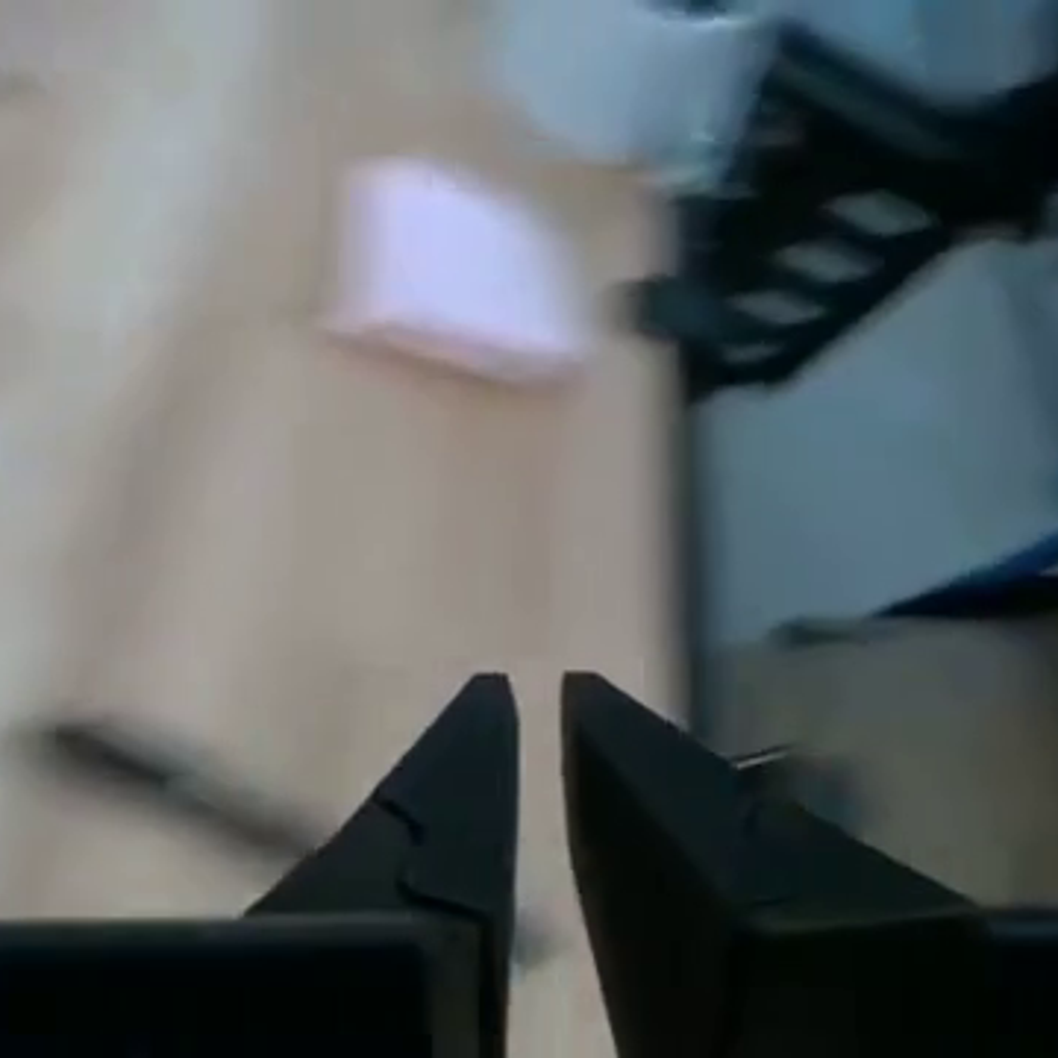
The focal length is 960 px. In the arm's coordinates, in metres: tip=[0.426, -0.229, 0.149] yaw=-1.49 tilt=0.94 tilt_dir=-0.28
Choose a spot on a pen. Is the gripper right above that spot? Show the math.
Pen: pixel (154, 792)
Where the gripper would land: (215, 895)
Gap right in the image ≈ -0.018 m
Gap up in the image ≈ 0.023 m
Image right, in the arm's axes = (cos(yaw), sin(yaw)) = (cos(-1.49), sin(-1.49)) = (0.081, -0.997)
Image up, in the arm's axes = (-sin(yaw), cos(yaw)) = (0.997, 0.081)
Move = gap right × image right + gap up × image up = -0.018 × (0.081, -0.997) + 0.023 × (0.997, 0.081) = (0.021, 0.020) m
Target = tip + move = (0.426, -0.229) + (0.021, 0.020) = (0.447, -0.209) m
Length of the move = √(0.021² + 0.020²) = 0.029 m
Lined up (within 0.02 m)? 0.029 ≥ 0.02, so no
